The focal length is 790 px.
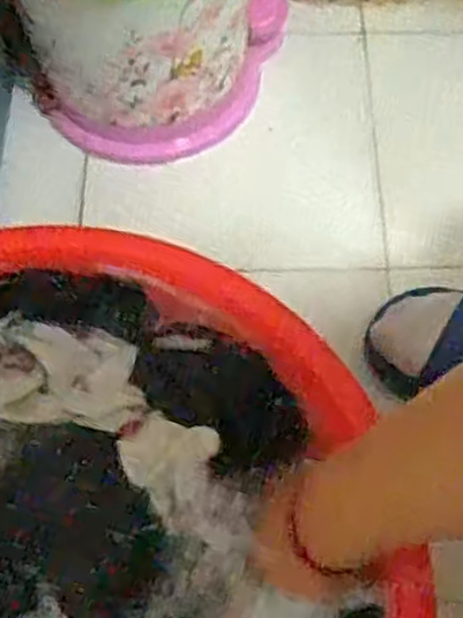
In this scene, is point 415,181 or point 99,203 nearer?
point 415,181

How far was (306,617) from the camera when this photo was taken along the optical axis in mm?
491

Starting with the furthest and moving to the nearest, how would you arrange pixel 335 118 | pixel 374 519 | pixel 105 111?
pixel 335 118 > pixel 105 111 > pixel 374 519

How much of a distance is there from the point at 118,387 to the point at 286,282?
0.919ft

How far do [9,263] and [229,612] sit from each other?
0.958ft

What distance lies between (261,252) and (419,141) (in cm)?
22.4

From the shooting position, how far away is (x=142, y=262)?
23.41 inches

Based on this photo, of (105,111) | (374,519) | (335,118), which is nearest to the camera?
(374,519)

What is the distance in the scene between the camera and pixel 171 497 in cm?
52.8

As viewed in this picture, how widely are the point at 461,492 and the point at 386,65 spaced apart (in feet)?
1.69

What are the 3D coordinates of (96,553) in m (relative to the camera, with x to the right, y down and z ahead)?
(-0.085, 0.155, 0.514)

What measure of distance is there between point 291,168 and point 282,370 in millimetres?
364

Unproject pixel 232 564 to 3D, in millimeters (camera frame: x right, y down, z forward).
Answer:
(1, 163, 513)

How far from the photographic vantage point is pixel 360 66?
0.86 metres

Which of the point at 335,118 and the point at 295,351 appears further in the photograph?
the point at 335,118

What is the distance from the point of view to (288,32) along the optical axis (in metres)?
0.88

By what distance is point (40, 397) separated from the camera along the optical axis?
55.5 cm

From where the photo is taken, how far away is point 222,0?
675 millimetres

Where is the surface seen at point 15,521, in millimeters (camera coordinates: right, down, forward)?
(-138, 136, 521)

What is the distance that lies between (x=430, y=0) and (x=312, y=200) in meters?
0.27

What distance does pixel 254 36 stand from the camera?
835mm

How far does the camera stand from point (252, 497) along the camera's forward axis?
0.53m
